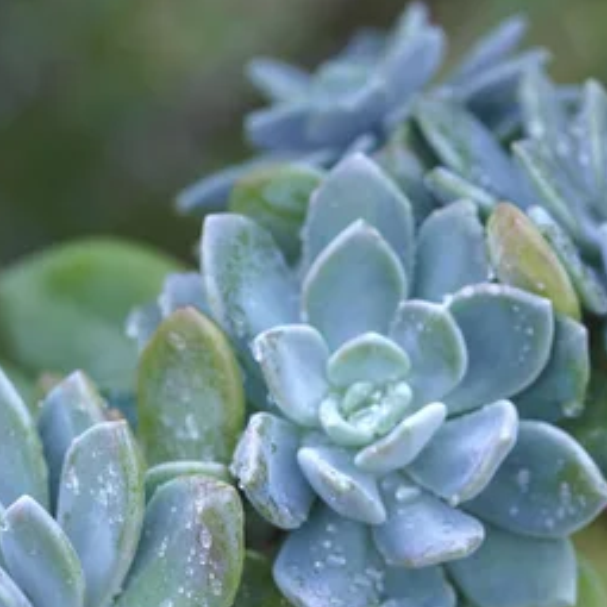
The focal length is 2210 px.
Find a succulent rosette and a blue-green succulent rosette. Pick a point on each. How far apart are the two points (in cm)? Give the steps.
Succulent rosette: pixel (370, 94), depth: about 36.7 cm
Blue-green succulent rosette: pixel (405, 436), depth: about 31.4 cm
Offset in the image plane: about 5.7 cm
Depth offset = 36.7 - 31.4 = 5.3 cm
Straight-line distance = sqrt(offset in the image plane^2 + depth offset^2) = sqrt(5.7^2 + 5.3^2) = 7.8 cm
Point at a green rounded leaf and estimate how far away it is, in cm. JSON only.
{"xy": [189, 391], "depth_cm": 32.8}
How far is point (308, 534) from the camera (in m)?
0.324
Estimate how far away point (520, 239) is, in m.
0.322
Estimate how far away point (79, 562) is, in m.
0.312
